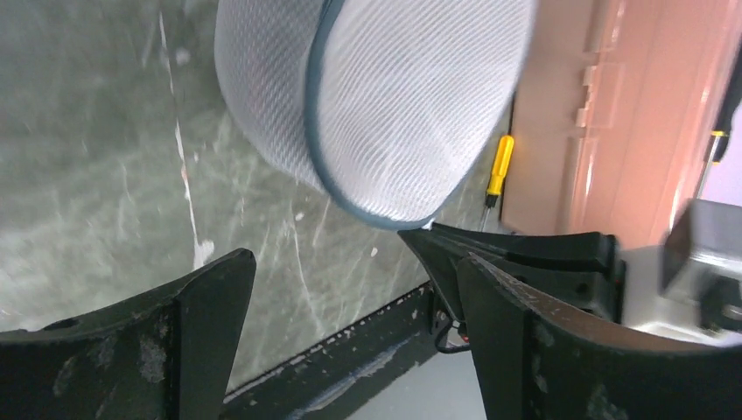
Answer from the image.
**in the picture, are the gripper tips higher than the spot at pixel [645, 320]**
yes

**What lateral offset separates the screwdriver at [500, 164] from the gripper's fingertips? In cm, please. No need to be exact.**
18 cm right

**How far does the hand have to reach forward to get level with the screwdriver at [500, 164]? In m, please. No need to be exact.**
0.30 m

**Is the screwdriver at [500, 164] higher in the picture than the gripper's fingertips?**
yes

